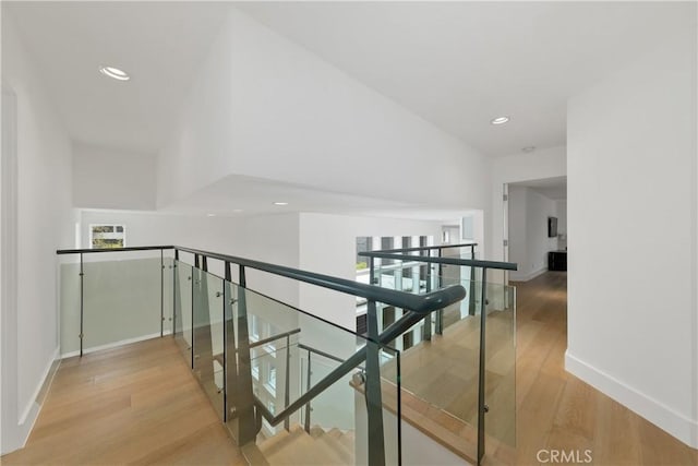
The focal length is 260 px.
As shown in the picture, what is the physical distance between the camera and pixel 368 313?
905mm

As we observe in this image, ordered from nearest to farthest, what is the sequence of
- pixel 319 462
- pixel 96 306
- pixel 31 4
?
1. pixel 319 462
2. pixel 31 4
3. pixel 96 306

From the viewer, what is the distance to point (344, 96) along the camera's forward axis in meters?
2.04

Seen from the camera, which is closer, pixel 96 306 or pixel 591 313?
pixel 591 313

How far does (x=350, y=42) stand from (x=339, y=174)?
87 centimetres

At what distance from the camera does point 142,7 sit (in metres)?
1.40

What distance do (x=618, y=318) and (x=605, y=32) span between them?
6.60 feet

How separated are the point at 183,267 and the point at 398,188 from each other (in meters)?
2.29

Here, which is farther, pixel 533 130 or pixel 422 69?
pixel 533 130

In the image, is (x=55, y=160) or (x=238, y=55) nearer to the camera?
(x=238, y=55)

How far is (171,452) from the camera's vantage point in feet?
4.72

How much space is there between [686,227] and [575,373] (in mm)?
1433

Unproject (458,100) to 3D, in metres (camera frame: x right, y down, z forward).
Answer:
(1.06, -1.28, 2.51)

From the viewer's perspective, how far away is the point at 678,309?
1.66 metres

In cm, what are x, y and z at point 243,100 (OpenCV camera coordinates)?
(-60, -76, 149)

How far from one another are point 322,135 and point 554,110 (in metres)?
2.52

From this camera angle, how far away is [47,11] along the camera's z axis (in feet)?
4.66

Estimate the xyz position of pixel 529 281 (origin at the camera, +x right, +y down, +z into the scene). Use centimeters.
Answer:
(454, 121, 651)

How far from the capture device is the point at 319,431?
1.15m

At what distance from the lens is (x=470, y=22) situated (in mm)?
1554

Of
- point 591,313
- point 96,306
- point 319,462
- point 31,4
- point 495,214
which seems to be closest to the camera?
point 319,462

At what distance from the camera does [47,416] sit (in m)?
1.68

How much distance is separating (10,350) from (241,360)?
1213mm
